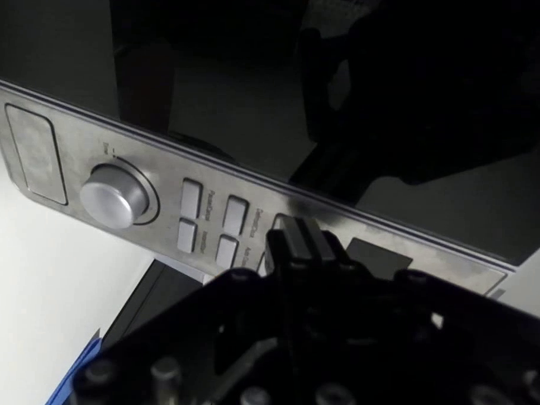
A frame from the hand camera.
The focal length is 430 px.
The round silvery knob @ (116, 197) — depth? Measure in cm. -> ~19.8 cm
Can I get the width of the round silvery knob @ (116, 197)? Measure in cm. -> ~2.9 cm
